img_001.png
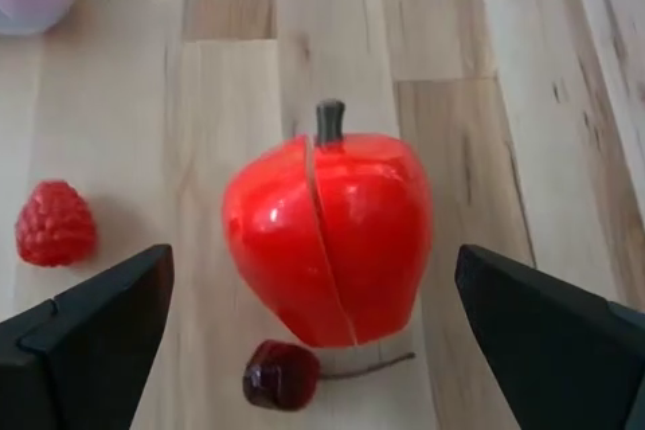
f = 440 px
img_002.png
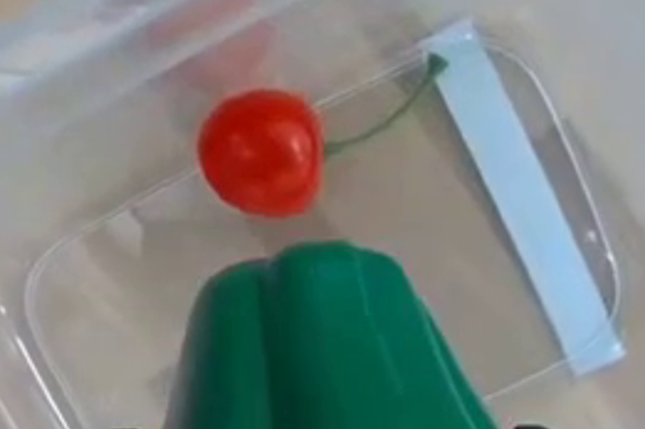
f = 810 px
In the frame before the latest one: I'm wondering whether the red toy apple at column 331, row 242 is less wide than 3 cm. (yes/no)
no
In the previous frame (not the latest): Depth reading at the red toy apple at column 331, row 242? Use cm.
About 10.3 cm from the camera.
